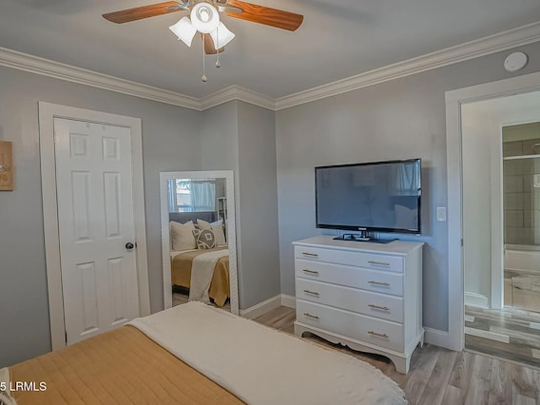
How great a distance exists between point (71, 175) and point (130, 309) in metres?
1.34

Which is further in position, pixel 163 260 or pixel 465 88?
pixel 163 260

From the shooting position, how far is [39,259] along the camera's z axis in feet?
7.63

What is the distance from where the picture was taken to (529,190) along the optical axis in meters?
4.57

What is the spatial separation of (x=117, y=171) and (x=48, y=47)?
1048 mm

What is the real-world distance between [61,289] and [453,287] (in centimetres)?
320

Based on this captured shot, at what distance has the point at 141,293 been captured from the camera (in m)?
2.89

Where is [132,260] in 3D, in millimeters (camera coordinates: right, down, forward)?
(-1318, 553, 2841)

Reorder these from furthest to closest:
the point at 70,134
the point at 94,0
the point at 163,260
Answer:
the point at 163,260 → the point at 70,134 → the point at 94,0

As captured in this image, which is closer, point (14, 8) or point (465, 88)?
point (14, 8)

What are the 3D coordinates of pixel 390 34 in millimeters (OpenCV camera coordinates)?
(849, -1182, 2050)

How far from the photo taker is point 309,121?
3.23 meters

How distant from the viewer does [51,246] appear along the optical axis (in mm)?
2374

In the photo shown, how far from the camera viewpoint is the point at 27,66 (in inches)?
88.5

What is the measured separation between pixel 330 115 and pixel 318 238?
1.29 metres

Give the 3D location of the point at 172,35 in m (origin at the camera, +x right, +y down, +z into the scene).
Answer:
(-0.66, -1.14, 2.01)

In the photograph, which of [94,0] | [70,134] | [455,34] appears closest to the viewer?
[94,0]

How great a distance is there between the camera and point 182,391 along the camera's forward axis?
3.68 feet

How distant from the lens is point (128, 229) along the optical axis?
9.23 ft

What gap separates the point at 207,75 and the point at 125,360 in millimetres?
2301

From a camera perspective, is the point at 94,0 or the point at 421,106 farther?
the point at 421,106

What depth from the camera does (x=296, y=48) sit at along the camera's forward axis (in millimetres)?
2216

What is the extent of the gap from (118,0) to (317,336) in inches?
113
